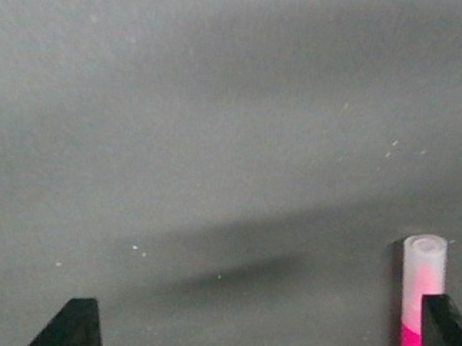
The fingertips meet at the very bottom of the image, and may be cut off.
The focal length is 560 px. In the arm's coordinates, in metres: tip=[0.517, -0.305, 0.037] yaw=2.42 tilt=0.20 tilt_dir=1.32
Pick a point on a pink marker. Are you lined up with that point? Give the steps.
Pink marker: pixel (425, 249)
Where the gripper would land: (258, 256)
Offset right in the picture ≈ 0.064 m
Offset up in the picture ≈ 0.000 m
Picture right, in the arm's axes = (cos(yaw), sin(yaw)) = (cos(2.42), sin(2.42)) = (-0.751, 0.661)
Picture up, in the arm's axes = (-sin(yaw), cos(yaw)) = (-0.661, -0.751)
Move = offset right · picture right + offset up · picture up = 0.064 · (-0.751, 0.661) + 0.000 · (-0.661, -0.751) = (-0.048, 0.042) m
New position = tip + move = (0.517, -0.305) + (-0.048, 0.042) = (0.469, -0.263) m
Length of the move = √((-0.048)² + 0.042²) = 0.064 m
Lined up (within 0.02 m)? 0.064 ≥ 0.02, so no
